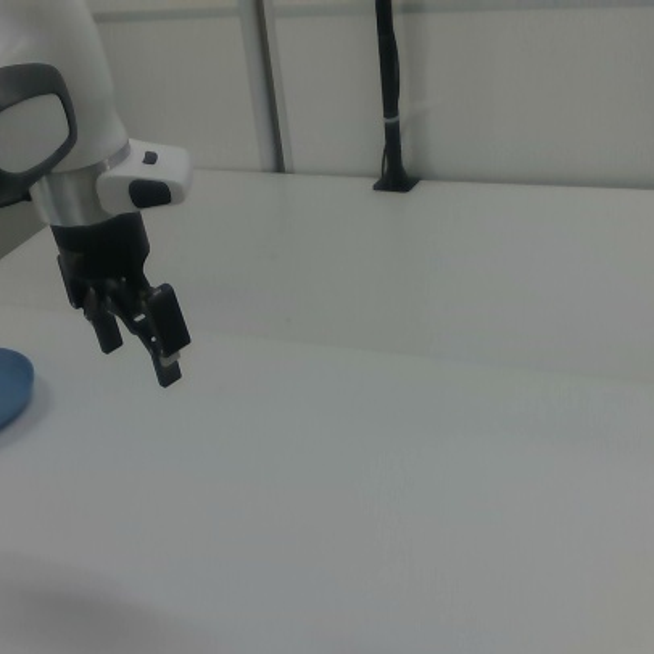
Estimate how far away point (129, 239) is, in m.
0.808
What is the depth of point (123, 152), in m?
0.771
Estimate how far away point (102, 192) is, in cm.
76.2
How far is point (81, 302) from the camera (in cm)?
91.7
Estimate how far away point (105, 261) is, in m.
0.805
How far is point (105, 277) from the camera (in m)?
0.813
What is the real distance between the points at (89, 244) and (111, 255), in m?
0.021
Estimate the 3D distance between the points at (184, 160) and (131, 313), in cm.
14.2
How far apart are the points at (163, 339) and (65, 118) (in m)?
0.204
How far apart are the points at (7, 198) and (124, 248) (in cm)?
13.0
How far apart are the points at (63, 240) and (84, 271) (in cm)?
3.0
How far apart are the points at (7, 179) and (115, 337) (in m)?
0.281
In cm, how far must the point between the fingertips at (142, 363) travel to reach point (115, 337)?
4.5
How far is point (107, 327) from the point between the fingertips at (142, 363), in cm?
5.0
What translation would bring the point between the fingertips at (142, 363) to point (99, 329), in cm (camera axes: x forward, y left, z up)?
0.6, 4.2, 3.2
